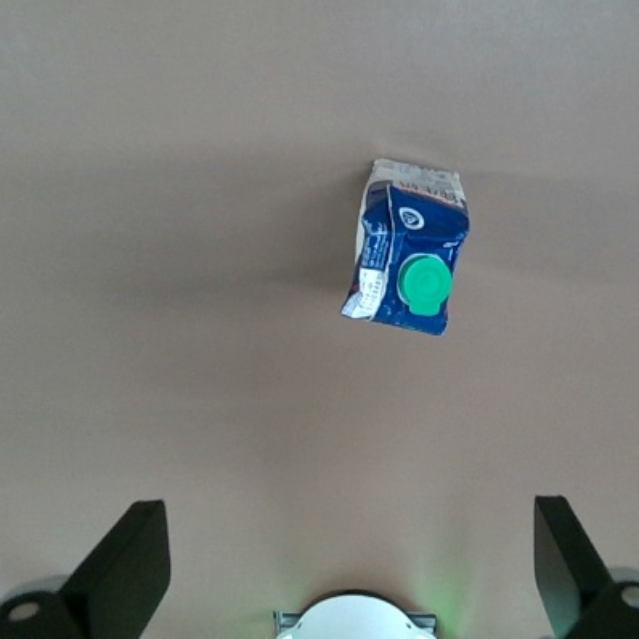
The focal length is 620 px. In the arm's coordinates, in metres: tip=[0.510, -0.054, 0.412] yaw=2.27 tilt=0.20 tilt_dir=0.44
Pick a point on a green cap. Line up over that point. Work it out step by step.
Green cap: at (407, 268)
Spot straight below the gripper: (389, 269)
Error right in the image ≈ 0.011 m
Error up in the image ≈ 0.000 m
Image right, in the arm's axes = (cos(yaw), sin(yaw)) = (cos(2.27), sin(2.27)) = (-0.644, 0.765)
Image up, in the arm's axes = (-sin(yaw), cos(yaw)) = (-0.765, -0.644)
Move = error right × image right + error up × image up = 0.011 × (-0.644, 0.765) + 0.000 × (-0.765, -0.644) = (-0.007, 0.008) m
Target = tip + move = (0.510, -0.054) + (-0.007, 0.008) = (0.503, -0.046) m
Distance to move = √((-0.007)² + 0.008²) = 0.011 m
Lined up before moving (within 0.02 m)? 0.011 < 0.02, so yes
